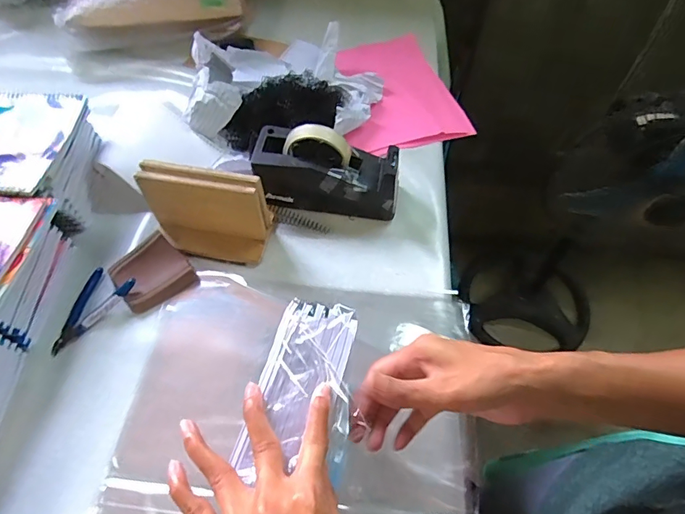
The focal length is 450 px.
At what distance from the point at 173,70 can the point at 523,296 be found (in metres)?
1.218

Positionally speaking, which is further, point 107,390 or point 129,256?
point 129,256

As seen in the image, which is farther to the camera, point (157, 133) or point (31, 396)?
point (157, 133)

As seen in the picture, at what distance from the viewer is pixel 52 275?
1.979 feet

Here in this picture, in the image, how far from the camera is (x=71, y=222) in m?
0.633

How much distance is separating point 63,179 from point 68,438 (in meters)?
0.327

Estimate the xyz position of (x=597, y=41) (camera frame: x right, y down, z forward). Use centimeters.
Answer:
(66.8, -56.4, 117.3)

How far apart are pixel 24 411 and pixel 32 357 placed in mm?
65

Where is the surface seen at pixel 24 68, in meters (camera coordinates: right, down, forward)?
(-0.597, -0.353, 0.841)

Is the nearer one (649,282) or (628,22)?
(628,22)

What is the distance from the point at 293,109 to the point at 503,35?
0.842 metres

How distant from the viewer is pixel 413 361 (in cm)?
32.6

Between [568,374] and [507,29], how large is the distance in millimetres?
1206

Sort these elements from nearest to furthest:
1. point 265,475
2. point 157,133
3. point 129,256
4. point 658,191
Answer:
point 265,475 < point 129,256 < point 157,133 < point 658,191

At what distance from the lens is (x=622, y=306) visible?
1.486 m

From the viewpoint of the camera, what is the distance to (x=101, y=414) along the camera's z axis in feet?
1.768

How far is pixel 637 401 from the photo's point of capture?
301mm

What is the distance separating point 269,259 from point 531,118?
3.766 feet

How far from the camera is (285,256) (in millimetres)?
628

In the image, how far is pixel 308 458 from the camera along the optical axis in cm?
28.8

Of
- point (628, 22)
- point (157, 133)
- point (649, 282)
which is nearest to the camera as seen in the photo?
point (157, 133)

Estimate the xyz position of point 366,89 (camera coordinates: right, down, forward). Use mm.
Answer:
(41, -290, 779)

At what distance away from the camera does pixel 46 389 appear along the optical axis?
53.7 cm
